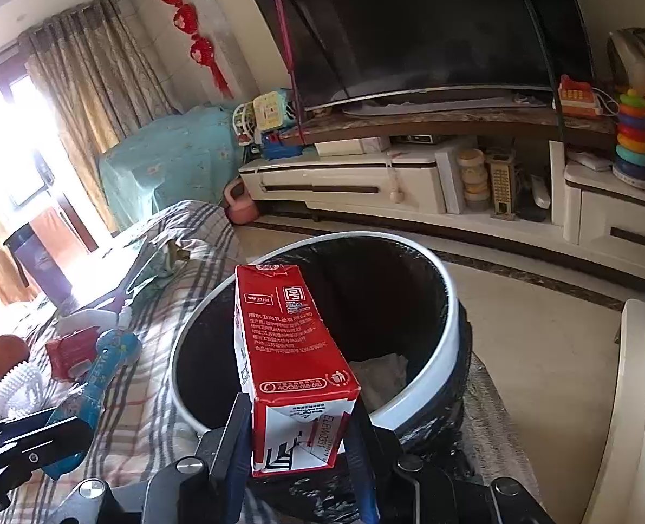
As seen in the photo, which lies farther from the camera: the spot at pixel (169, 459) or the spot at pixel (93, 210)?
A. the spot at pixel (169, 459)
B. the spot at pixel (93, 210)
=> B. the spot at pixel (93, 210)
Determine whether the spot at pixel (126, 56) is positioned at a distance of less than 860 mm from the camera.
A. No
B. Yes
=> A. No
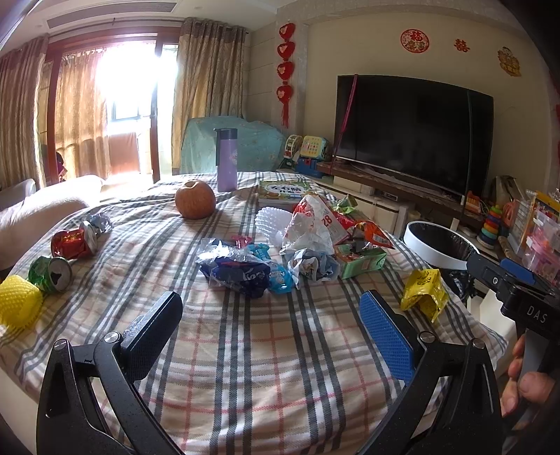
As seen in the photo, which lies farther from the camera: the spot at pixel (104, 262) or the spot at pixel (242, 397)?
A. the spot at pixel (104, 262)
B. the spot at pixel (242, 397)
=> A. the spot at pixel (104, 262)
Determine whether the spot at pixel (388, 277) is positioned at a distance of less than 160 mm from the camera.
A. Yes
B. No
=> B. No
